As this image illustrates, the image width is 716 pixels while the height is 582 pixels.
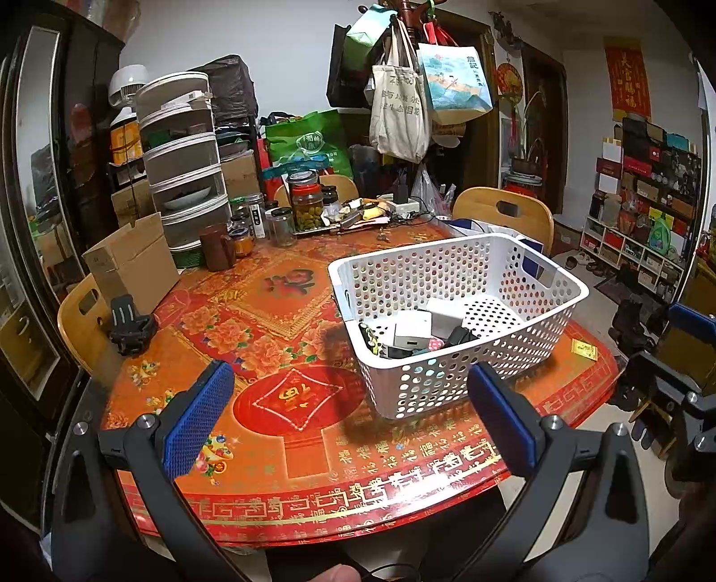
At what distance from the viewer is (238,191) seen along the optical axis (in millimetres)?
1095

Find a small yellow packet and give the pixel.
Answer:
(584, 349)

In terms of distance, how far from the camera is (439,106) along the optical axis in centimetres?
80.3

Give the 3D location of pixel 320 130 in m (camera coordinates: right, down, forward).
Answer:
(-0.143, -0.718, 1.157)

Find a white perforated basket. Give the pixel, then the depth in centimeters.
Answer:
[452, 394], 27.4 centimeters

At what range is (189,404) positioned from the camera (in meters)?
0.08

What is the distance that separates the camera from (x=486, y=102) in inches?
30.78

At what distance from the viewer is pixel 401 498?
21.0 cm

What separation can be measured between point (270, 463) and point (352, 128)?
149.2cm

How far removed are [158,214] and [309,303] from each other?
0.48 m

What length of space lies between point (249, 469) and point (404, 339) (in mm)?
250

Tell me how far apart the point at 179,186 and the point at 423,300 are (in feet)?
2.33

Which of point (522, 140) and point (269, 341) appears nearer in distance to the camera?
point (269, 341)

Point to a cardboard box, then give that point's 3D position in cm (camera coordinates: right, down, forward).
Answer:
(130, 264), at (-48.9, -3.9, 46.6)

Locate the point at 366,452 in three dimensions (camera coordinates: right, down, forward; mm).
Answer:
(18, 188, 262)

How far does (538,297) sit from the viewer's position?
34.9 cm

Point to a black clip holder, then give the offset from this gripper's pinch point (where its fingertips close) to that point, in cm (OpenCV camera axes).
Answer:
(130, 327), offset (-43.2, 5.4, 27.7)

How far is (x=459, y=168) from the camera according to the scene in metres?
1.18

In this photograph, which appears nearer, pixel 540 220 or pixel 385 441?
pixel 385 441

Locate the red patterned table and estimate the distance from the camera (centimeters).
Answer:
(278, 452), 26.6 centimeters

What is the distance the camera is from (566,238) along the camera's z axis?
2.36 metres

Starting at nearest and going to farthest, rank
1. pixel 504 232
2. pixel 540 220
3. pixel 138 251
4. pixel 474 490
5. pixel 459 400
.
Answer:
pixel 474 490 → pixel 459 400 → pixel 138 251 → pixel 540 220 → pixel 504 232

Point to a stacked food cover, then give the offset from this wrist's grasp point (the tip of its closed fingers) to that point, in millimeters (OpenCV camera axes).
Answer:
[181,166], offset (-468, -356, 479)
